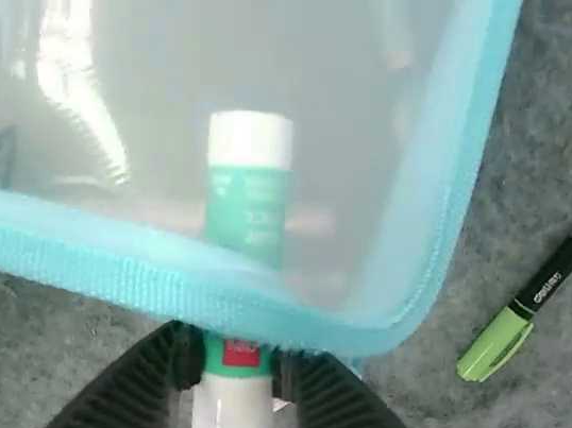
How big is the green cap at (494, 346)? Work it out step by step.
Actual size ≈ 3.9 cm
Edges: (467, 379), (520, 317)
Size in the image = sqrt((520 - 467)^2 + (379 - 317)^2) = 82 px
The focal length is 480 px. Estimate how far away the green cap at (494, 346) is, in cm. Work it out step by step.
Depth = focal length * actual size / size in the image = 480 * 3.9 / 82 = 22.8 cm
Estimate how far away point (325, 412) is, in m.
0.097
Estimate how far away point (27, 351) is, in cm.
24.0
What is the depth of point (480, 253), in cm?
22.1
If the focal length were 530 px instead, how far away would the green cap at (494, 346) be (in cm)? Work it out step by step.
Depth = focal length * actual size / size in the image = 530 * 3.9 / 82 = 25.2 cm
